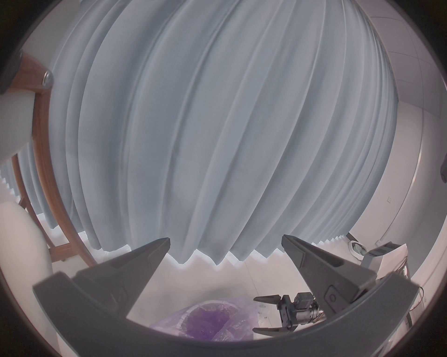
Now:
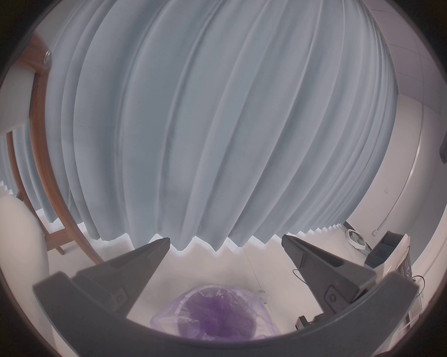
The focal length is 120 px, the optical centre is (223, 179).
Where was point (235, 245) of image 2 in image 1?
[237, 259]
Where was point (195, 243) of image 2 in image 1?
[196, 256]
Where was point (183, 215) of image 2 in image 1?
[185, 230]
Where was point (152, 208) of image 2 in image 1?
[155, 221]
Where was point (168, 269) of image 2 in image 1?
[168, 282]
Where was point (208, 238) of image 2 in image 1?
[209, 252]
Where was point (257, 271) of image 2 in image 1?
[259, 285]
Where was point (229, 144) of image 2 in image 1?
[232, 161]
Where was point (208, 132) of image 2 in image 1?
[212, 151]
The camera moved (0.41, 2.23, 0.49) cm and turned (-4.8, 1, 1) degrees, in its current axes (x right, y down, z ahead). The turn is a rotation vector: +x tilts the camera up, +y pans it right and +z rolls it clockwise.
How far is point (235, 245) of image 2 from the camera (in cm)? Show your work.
In image 1: (237, 259)
Lens distortion: too large to triangulate
Estimated depth ~ 67.4 cm
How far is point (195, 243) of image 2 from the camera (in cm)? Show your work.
In image 1: (196, 256)
Lens distortion: too large to triangulate
Estimated depth ~ 65.4 cm
